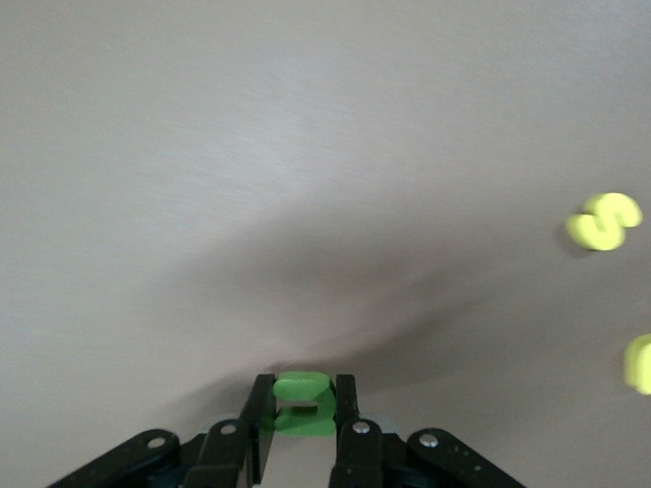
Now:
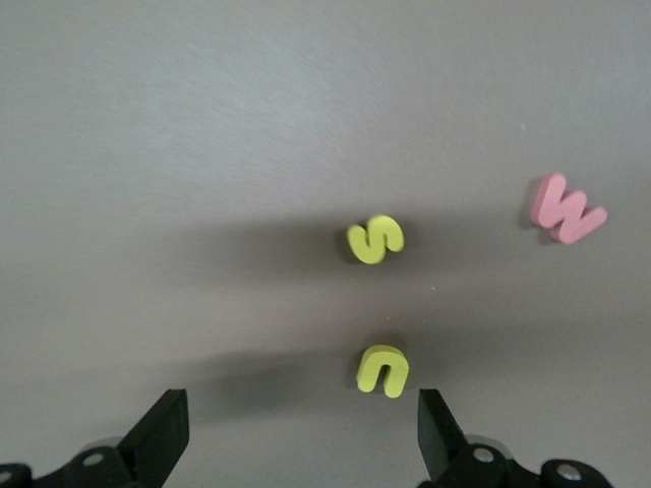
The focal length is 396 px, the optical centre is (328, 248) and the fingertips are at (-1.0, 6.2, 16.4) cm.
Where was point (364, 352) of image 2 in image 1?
[626, 349]
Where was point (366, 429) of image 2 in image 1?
out of view
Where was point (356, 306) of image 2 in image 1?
[601, 300]
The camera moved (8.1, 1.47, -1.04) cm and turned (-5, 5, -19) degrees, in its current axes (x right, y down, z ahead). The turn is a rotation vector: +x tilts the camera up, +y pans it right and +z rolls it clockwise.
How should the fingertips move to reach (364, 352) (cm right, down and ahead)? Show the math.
Same point in image 1: (626, 349)
Lens distortion: small
Corrected for the turn = (626, 349) rotated by (5, -5, 19) degrees = (530, 387)
Disparity in x = 530 − 364 = 166 px
Pixels from centre = 530 − 328 = 202 px
Depth = (focal length × move right − pixels from centre × move ahead) / disparity = (396 × 8.1 − 202 × (-1.04)) / 166 = (3207.6 − (-210.08)) / 166 = 3417.68 / 166 = 20.6 cm
Right of the camera = (x − centre x) × depth / focal length = (364 − 328) × 20.6 / 396 = 1.9 cm
Down from the camera = (y − centre y) × depth / focal length = (352 − 248) × 20.6 / 396 = 5.4 cm
Offset = (right, down, depth) − fingertips = (1.9, 5.4, 20.6) − (-1.0, 6.2, 16.4) = (2.9, -0.8, 4.2) cm
Between the fingers? no
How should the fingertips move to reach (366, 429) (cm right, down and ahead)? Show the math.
Same point in image 1: out of view, so can't triangulate
Depth ≈ 21.2 cm
Right of the camera = (x − centre x) × depth / focal length = (366 − 328) × 21.2 / 396 = 2.0 cm
Down from the camera = (y − centre y) × depth / focal length = (429 − 248) × 21.2 / 396 = 9.7 cm
Offset = (right, down, depth) − fingertips = (2.0, 9.7, 21.2) − (-1.0, 6.2, 16.4) = (3.0, 3.5, 4.8) cm
Between the fingers? no
